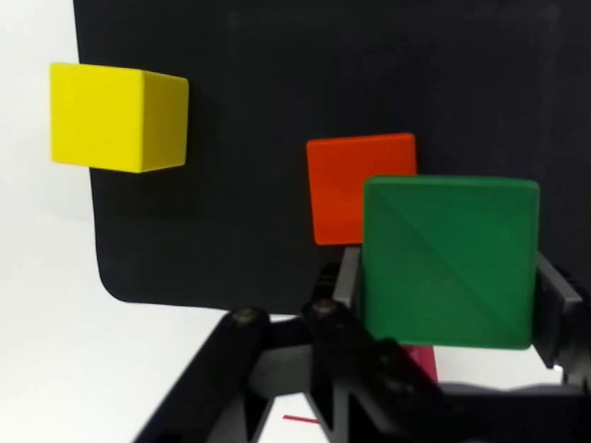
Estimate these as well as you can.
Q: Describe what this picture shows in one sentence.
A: A gripper holds a green block above a black mat on a white surface, with an orange-red block and a yellow block nearby.
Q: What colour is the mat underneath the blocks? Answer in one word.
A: Black
Q: Which sits in front relative to the camera, the yellow cube located at column 96, row 116 or the spot at column 437, row 402? Format: JSON
A: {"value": "spot at column 437, row 402"}
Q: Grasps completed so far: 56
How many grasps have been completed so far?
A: So far, 56 grasps have been completed.
Q: Give me the depth of the red cube located at column 338, row 189. In centimetres, please. A rough figure will do. Format: JSON
A: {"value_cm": 24}
Q: nearer the camera? the spot at column 273, row 109 or the spot at column 350, row 150
Format: JSON
A: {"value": "spot at column 350, row 150"}
Q: Are the camera and the spot at column 386, row 367 more than 7 cm apart? Format: JSON
A: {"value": true}
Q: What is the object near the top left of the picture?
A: It is a yellow cube.
